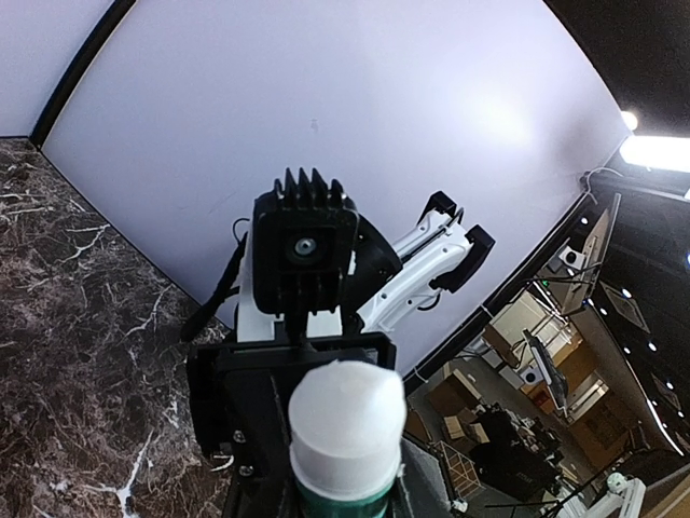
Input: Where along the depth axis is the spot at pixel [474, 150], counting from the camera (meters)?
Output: Estimated at 0.658 meters.
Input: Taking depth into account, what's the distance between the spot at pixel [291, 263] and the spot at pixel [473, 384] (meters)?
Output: My estimate is 3.968 meters.
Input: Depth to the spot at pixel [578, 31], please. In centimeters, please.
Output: It's about 184.8 centimeters away.
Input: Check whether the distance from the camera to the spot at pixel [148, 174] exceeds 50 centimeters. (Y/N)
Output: Y
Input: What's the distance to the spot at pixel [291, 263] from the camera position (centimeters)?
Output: About 13.2 centimeters.
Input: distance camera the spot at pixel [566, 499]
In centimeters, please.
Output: About 213.5 centimeters.
